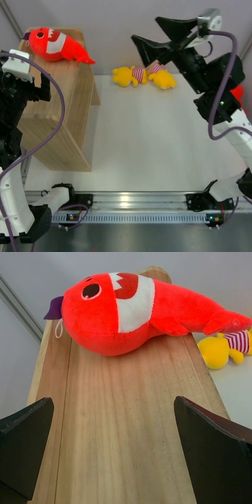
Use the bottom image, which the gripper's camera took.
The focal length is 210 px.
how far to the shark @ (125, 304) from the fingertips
approximately 12.8 cm
